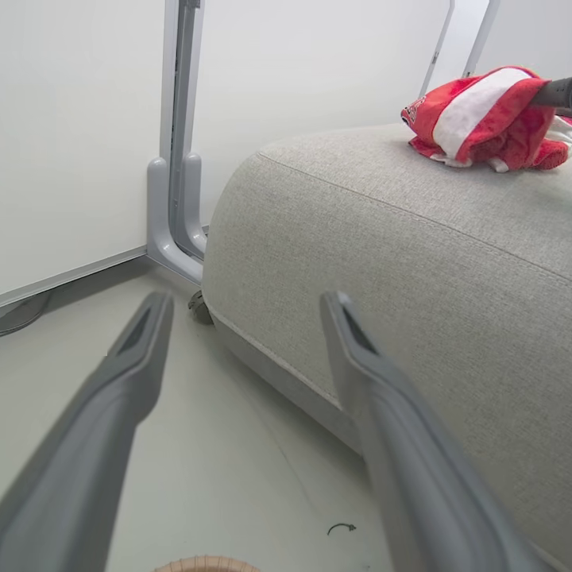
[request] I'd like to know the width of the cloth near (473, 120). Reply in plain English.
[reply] The width of the cloth near (473, 120) is 8.7 centimetres.
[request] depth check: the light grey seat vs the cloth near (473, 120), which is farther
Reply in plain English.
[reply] Of the light grey seat and the cloth near (473, 120), the one with the larger depth is the cloth.
